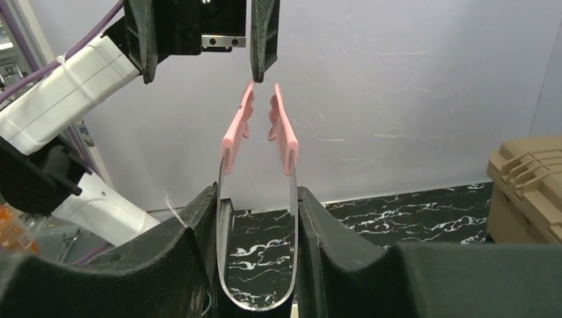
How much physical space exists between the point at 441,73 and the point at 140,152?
69.4 cm

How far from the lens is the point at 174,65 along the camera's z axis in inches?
27.86

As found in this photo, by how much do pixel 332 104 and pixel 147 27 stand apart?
56.8cm

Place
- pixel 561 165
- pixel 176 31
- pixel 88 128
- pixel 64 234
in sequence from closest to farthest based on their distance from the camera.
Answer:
pixel 176 31 → pixel 561 165 → pixel 88 128 → pixel 64 234

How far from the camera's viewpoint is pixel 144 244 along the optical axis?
83 mm

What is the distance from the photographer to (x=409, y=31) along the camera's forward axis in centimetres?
69.5

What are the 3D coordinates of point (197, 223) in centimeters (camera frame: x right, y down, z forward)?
(-2.4, 1.8, 10.1)

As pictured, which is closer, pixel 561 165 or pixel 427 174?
pixel 561 165

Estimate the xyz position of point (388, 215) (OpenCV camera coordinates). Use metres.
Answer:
(0.239, 0.126, 0.785)

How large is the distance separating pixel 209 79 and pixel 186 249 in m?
0.679

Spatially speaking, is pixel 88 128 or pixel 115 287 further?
pixel 88 128

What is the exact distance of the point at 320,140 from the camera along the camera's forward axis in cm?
81.5

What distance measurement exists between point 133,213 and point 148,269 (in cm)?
49.1

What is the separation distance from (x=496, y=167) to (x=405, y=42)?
297 mm

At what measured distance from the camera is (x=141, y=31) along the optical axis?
239 mm

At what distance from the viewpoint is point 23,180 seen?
1.331 ft

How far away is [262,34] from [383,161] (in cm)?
66.5

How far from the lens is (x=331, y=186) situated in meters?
0.887

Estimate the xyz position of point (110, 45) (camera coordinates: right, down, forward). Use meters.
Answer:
(-0.180, -0.119, 0.360)

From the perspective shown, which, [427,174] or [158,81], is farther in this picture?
[427,174]

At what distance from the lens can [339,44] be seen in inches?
27.61

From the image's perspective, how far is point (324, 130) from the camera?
803 millimetres

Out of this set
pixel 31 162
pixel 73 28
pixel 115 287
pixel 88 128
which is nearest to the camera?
pixel 115 287
